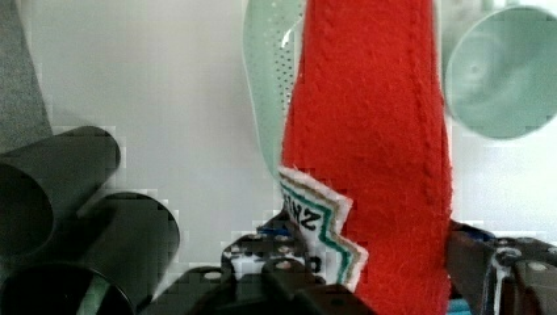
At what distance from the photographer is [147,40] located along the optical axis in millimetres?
383

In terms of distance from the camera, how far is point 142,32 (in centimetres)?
38.1

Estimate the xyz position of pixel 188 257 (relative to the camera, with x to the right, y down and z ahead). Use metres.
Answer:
(-0.098, 0.107, 0.412)

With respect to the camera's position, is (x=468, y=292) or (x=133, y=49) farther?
(x=133, y=49)

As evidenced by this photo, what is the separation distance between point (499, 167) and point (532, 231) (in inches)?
2.90

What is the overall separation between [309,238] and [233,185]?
0.948 feet

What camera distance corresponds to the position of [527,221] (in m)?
0.413

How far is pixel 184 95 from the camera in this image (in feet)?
1.332

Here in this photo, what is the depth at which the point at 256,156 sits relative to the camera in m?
0.418

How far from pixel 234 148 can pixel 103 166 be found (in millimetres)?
125

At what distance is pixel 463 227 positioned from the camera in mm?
144

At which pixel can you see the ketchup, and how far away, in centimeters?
[375, 151], 13.8 centimeters

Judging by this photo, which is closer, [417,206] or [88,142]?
[417,206]

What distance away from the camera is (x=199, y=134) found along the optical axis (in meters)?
0.418

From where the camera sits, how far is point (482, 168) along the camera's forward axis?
16.23 inches

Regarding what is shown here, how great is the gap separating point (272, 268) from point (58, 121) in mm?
372

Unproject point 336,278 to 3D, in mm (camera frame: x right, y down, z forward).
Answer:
(18, 43, 139)

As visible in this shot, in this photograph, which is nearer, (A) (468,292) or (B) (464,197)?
(A) (468,292)
